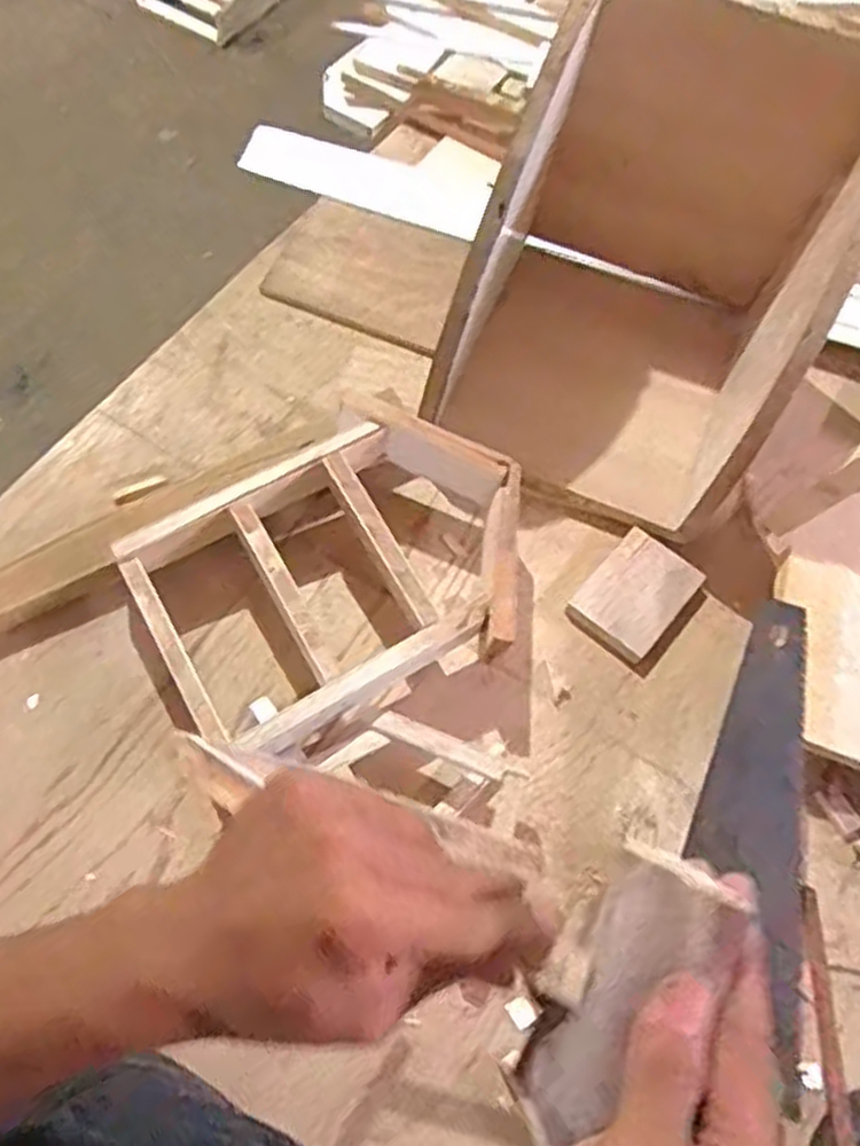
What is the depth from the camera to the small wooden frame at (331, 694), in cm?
76.6
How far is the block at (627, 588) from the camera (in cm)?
80.9
